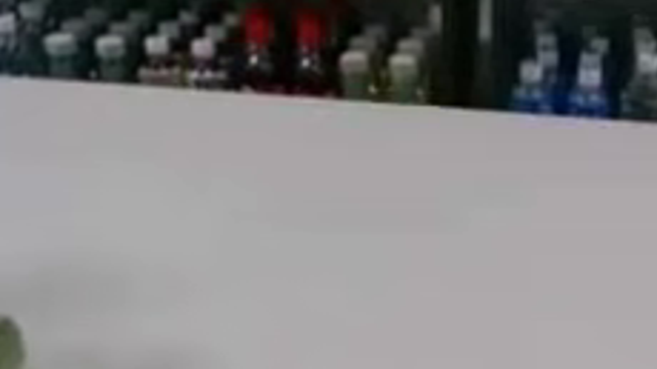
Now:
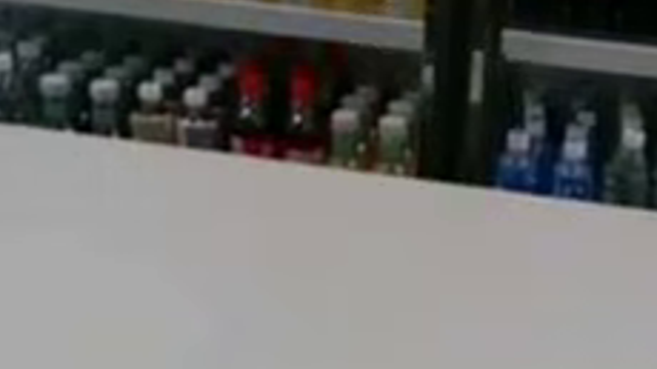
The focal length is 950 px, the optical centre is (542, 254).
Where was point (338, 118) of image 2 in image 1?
[347, 60]
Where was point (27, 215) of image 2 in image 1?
[36, 167]
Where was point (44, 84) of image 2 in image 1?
[49, 44]
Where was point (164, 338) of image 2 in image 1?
[182, 280]
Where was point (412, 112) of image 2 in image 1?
[422, 50]
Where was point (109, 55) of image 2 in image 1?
[113, 11]
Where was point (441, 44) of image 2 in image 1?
out of view
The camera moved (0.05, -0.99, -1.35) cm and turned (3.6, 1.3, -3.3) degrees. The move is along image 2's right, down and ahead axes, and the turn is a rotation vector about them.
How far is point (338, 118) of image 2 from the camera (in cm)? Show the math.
In image 1: (347, 60)
Lens distortion: small
Corrected for the turn = (347, 60) rotated by (-3.6, -1.3, 3.3) degrees = (336, 109)
Disparity in y = 109 - 118 = -9 px, too small to triangulate
Depth: about 135.2 cm
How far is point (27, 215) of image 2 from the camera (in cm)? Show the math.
In image 1: (36, 167)
Lens distortion: small
Corrected for the turn = (36, 167) rotated by (-3.6, -1.3, 3.3) degrees = (15, 196)
Disparity in y = 196 - 215 = -19 px
Pixels from centre = 196 - 254 = -58 px
Depth = (focal length * move down - pixels from centre * move ahead) / disparity = (950 * (-0.99) - (-58) * (-1.35)) / (-19) = (-940.5 - 78.3) / (-19) = -1018.8 / (-19) = 53.6 cm
